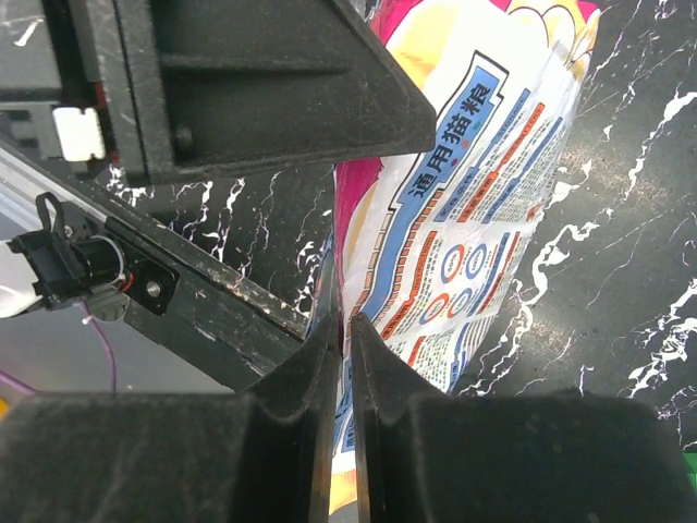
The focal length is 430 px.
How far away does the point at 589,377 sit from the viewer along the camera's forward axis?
0.42 metres

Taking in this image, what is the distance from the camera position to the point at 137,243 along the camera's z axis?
1.809 ft

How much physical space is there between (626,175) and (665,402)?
0.22 m

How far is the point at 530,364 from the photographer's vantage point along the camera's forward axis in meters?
0.44

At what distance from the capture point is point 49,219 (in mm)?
549

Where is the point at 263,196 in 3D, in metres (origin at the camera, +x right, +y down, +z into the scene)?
(-0.098, -0.079, 0.485)

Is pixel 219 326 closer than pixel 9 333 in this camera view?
Yes

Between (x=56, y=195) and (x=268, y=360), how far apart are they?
0.37 meters

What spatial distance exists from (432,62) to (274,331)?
41.8cm

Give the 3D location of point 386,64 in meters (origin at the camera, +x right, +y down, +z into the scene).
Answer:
(0.010, -0.053, 0.111)

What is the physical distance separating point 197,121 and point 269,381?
0.194 ft

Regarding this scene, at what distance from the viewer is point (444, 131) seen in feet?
0.57

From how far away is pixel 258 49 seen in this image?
0.314ft

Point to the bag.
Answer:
(479, 207)

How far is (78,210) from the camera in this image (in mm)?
564

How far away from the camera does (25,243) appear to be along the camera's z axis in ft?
1.41

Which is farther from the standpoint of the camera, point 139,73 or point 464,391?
point 464,391

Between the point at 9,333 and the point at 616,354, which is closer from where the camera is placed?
the point at 616,354
